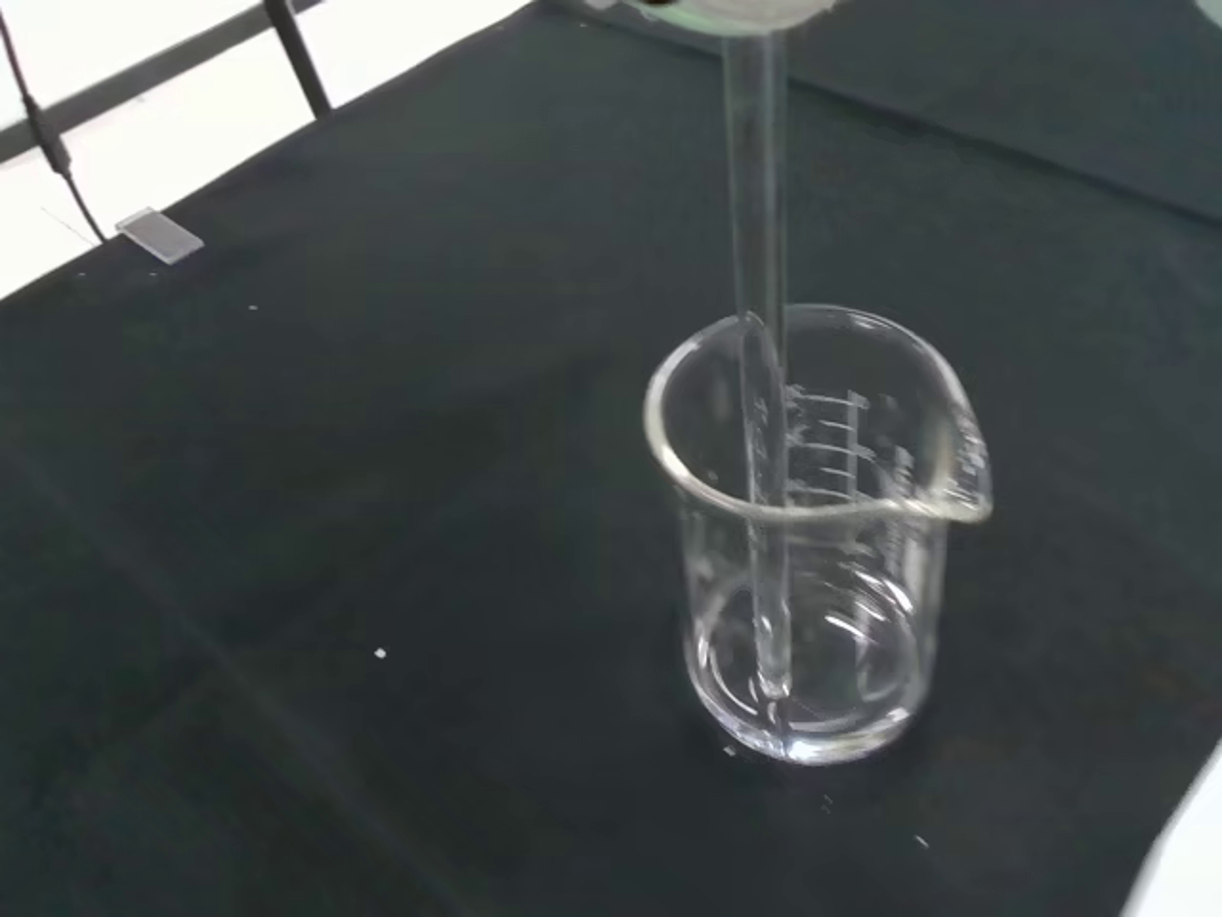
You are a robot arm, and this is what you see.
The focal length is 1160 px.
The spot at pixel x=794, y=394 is 7.3 cm above the table.
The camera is 27.3 cm above the table.
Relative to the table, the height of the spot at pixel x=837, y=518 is 9.8 cm.
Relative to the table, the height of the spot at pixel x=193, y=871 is 0.0 cm.
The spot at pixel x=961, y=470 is 9.1 cm above the table.
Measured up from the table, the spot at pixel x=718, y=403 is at 8.0 cm.
